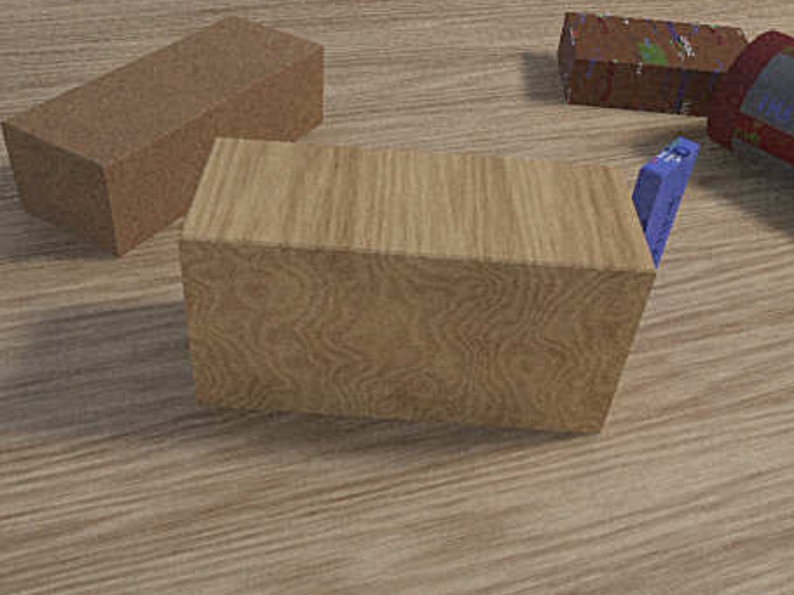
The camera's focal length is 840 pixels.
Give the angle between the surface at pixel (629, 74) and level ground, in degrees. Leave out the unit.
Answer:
90
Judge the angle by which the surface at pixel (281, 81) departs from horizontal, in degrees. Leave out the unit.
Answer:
89
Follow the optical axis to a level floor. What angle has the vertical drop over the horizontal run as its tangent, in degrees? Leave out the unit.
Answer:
40
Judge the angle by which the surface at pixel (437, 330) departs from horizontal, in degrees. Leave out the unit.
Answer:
90
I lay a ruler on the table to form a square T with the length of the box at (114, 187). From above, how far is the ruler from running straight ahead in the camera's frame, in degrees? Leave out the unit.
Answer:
59
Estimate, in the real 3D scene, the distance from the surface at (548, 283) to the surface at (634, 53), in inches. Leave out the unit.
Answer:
11
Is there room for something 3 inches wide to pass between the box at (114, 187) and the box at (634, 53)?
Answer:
Yes
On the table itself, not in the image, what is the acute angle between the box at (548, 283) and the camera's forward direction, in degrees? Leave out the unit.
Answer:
88
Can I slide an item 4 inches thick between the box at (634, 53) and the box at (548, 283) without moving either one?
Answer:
Yes
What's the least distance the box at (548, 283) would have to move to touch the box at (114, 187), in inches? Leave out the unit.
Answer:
2
